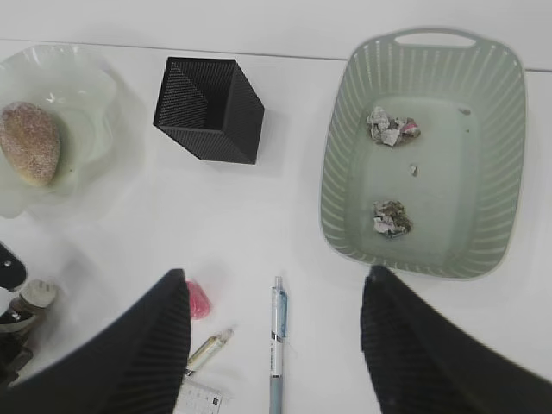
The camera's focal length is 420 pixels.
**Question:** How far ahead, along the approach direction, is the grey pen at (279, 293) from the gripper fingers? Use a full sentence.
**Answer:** The forward offset of the grey pen at (279, 293) from the gripper's fingertips along the approach axis is 25.6 centimeters.

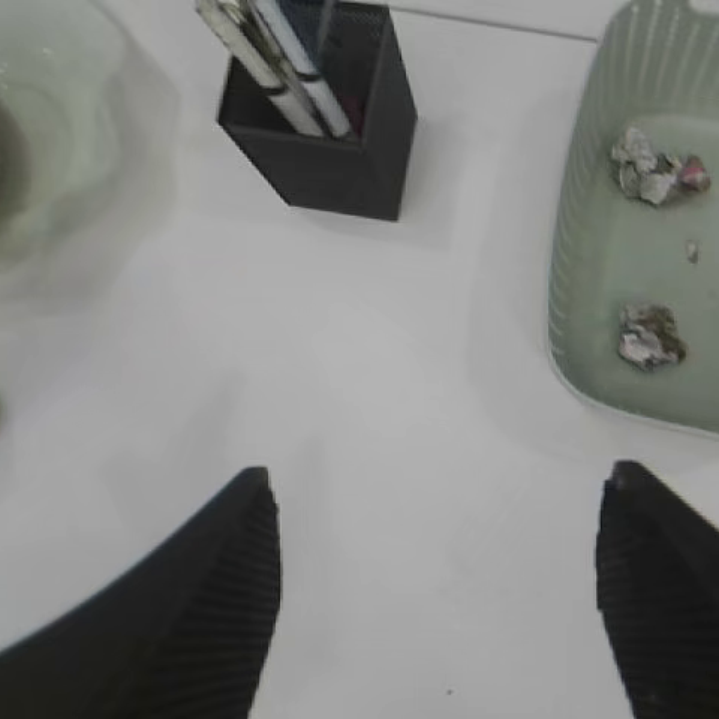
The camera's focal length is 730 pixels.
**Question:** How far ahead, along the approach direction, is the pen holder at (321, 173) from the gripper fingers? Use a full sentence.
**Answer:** The forward offset of the pen holder at (321, 173) from the gripper's fingertips along the approach axis is 29.1 centimeters.

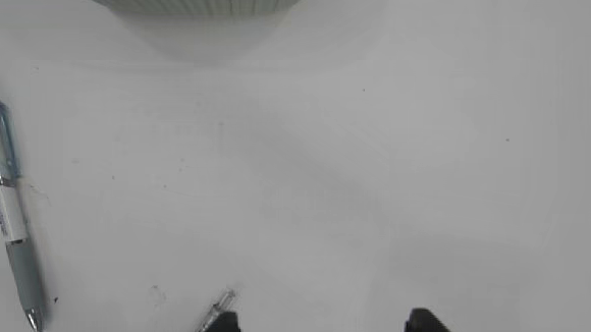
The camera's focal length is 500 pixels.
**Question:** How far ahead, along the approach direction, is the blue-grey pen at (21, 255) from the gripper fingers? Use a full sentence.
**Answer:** The forward offset of the blue-grey pen at (21, 255) from the gripper's fingertips along the approach axis is 15.6 centimeters.

